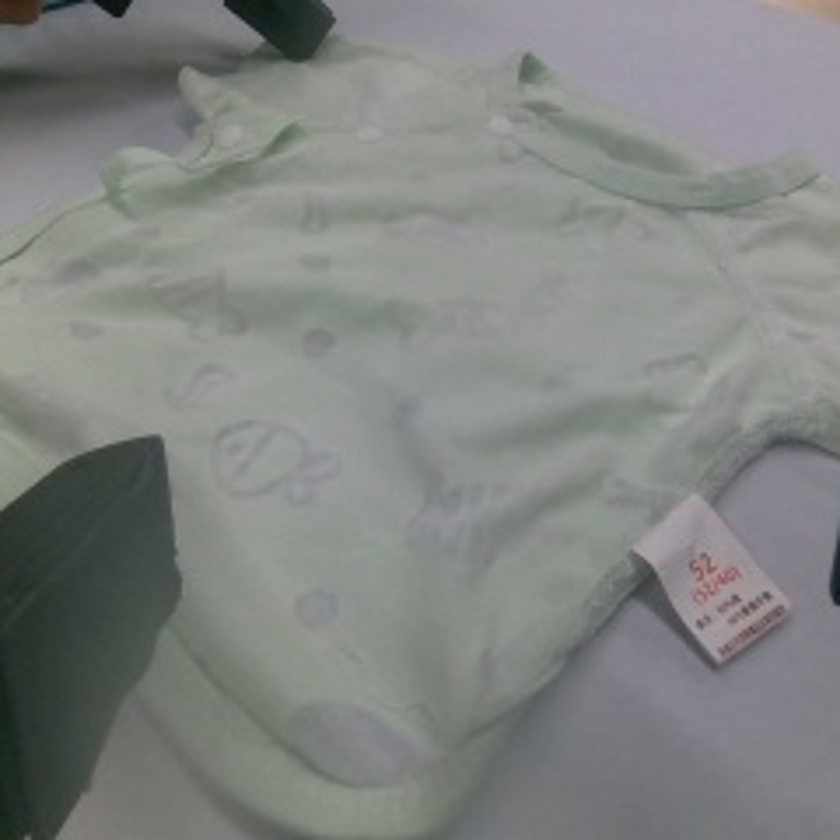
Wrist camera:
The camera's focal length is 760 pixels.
The estimated width of the small white size label is 27 millimetres.
